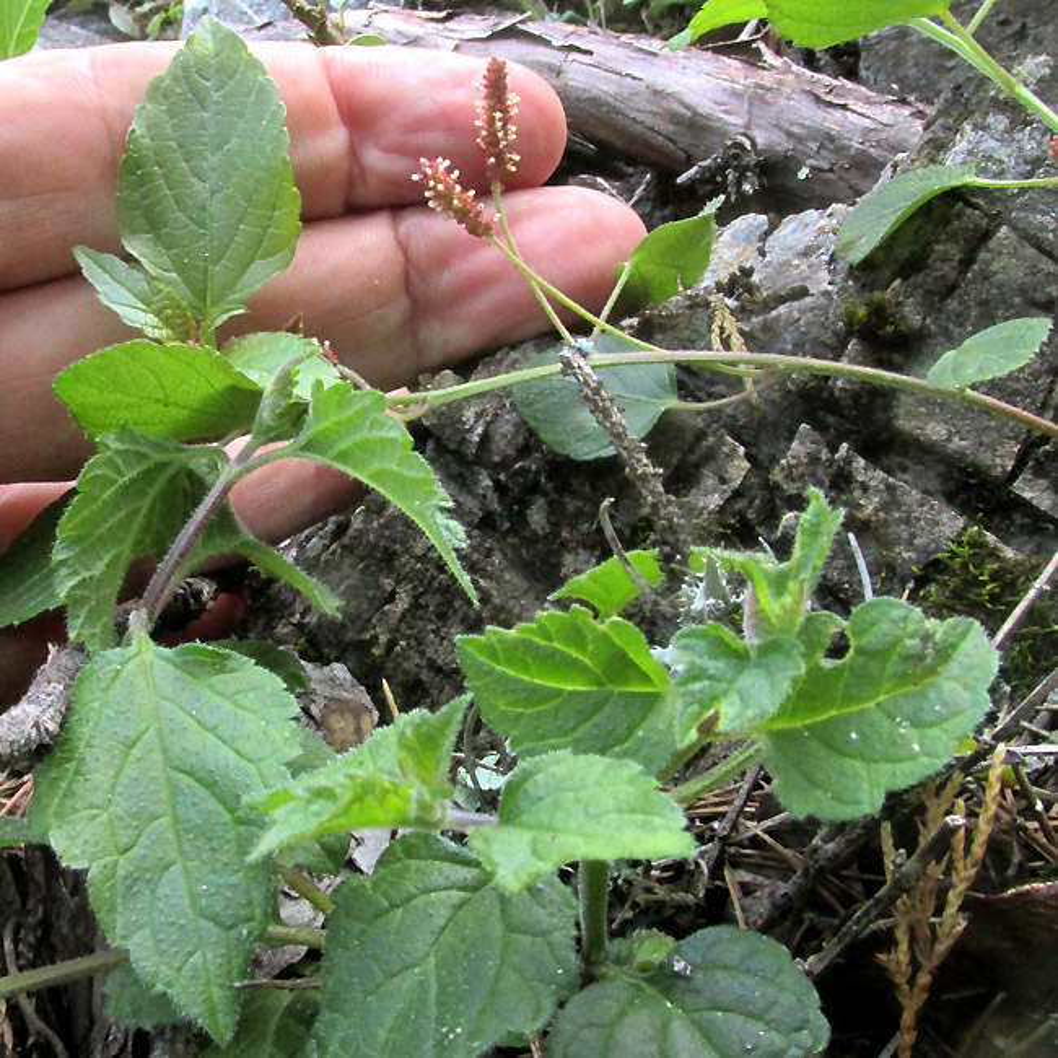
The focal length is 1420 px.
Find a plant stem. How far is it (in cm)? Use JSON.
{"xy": [191, 536], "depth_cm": 16.2}
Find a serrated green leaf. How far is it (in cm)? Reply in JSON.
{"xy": [171, 813], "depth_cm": 14.1}
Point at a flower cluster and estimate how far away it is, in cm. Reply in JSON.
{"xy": [497, 121], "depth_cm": 19.0}
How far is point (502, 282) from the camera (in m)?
0.227
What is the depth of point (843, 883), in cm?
15.2
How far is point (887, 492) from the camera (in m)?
0.185
